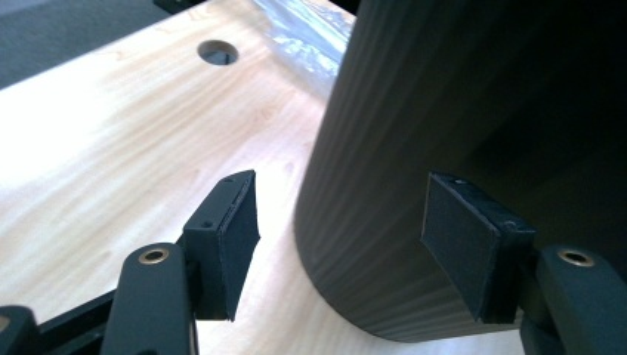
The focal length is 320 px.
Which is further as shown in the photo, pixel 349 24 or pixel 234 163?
pixel 349 24

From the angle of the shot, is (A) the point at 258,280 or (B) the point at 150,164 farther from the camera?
(B) the point at 150,164

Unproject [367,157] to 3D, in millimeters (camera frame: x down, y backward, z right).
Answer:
(-10, -161, 27)

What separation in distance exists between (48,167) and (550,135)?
1.107 ft

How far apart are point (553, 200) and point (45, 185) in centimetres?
33.1

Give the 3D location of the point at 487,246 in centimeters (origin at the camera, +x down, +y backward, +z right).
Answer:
(1.5, -7.1, 3.9)

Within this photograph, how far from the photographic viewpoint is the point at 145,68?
1.158ft

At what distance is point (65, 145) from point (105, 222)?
8.7 cm

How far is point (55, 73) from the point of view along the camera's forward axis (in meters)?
0.319

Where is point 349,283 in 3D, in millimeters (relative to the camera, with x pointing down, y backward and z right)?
(73, -222, 25)

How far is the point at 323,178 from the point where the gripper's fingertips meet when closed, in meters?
0.096

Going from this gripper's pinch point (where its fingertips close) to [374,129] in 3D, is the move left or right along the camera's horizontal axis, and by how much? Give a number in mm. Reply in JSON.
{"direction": "right", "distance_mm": 19}

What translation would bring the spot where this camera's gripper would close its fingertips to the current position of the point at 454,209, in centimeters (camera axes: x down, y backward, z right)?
(0.1, 2.8, 2.8)

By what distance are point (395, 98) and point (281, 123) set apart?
0.784 ft

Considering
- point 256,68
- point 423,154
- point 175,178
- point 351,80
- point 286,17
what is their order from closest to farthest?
point 423,154 < point 351,80 < point 175,178 < point 256,68 < point 286,17

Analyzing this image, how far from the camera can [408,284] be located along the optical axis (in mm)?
183

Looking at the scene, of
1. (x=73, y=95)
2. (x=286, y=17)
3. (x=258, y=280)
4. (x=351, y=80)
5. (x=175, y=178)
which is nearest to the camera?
(x=351, y=80)

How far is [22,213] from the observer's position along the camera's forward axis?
241 mm

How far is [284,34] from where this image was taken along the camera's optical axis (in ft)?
1.494

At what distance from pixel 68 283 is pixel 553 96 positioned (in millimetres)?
292

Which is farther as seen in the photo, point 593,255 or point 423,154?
point 423,154

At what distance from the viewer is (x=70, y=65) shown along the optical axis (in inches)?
12.94

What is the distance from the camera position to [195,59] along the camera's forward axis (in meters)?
0.382

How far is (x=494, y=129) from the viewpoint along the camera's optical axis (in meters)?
0.107

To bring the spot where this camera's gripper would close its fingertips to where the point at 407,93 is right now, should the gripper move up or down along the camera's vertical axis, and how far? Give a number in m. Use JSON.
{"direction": "up", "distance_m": 0.041}

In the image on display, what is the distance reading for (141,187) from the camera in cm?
27.7
